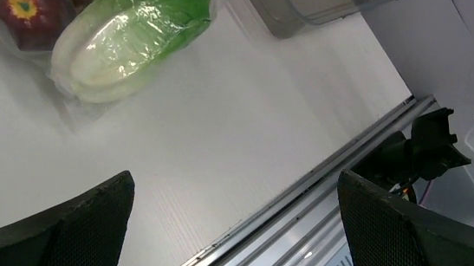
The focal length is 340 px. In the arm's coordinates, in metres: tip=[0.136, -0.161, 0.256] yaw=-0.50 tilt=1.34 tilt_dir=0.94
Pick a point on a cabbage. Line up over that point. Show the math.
Cabbage: pixel (131, 27)
Spot straight below the gripper: (120, 240)
Error right in the picture ~ -0.036 m (measured in the arm's xy plane; from this camera angle, the point appears right of the landing spot)
Error up in the picture ~ 0.181 m
Picture right, in the arm's axes = (cos(yaw), sin(yaw)) = (cos(-0.50), sin(-0.50)) = (0.878, -0.479)
Picture up, in the arm's axes = (-sin(yaw), cos(yaw)) = (0.479, 0.878)
Move = error right * picture right + error up * picture up = -0.036 * (0.878, -0.479) + 0.181 * (0.479, 0.878) = (0.055, 0.176) m
New position = tip + move = (0.136, -0.161) + (0.055, 0.176) = (0.191, 0.015) m
Length of the move = sqrt(0.055**2 + 0.176**2) = 0.184 m
Already lined up (within 0.02 m)? 0.184 >= 0.02, so no
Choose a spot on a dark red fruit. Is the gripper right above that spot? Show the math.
Dark red fruit: pixel (29, 6)
Spot straight below the gripper: (120, 240)
Error right in the picture ~ -0.121 m
Error up in the picture ~ 0.178 m
Picture right, in the arm's axes = (cos(yaw), sin(yaw)) = (cos(-0.50), sin(-0.50)) = (0.878, -0.479)
Picture up, in the arm's axes = (-sin(yaw), cos(yaw)) = (0.479, 0.878)
Move = error right * picture right + error up * picture up = -0.121 * (0.878, -0.479) + 0.178 * (0.479, 0.878) = (-0.021, 0.214) m
New position = tip + move = (0.136, -0.161) + (-0.021, 0.214) = (0.115, 0.053) m
Length of the move = sqrt((-0.021)**2 + 0.214**2) = 0.215 m
Lined up (within 0.02 m)? 0.215 >= 0.02, so no
